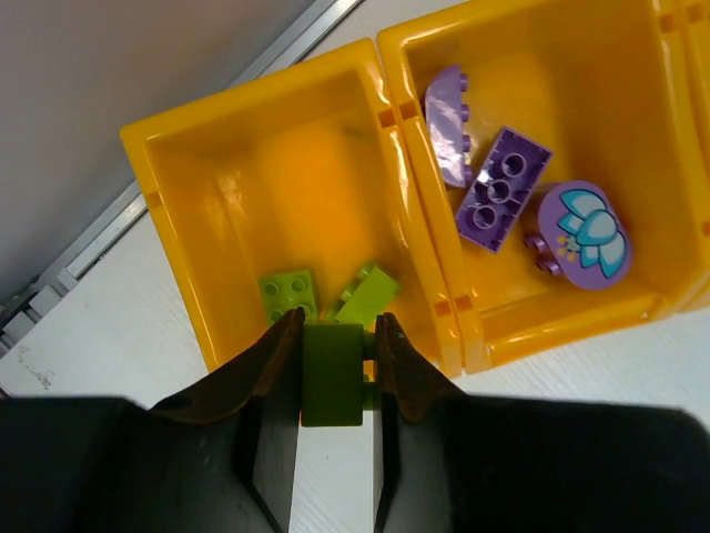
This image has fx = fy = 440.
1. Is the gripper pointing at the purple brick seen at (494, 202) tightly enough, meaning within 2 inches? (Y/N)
N
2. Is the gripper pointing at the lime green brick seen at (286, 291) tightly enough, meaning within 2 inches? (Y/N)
N
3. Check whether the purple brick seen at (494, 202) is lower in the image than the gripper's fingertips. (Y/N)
N
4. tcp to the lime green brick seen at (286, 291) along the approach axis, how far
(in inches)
2.9
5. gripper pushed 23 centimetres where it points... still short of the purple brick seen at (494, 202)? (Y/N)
N
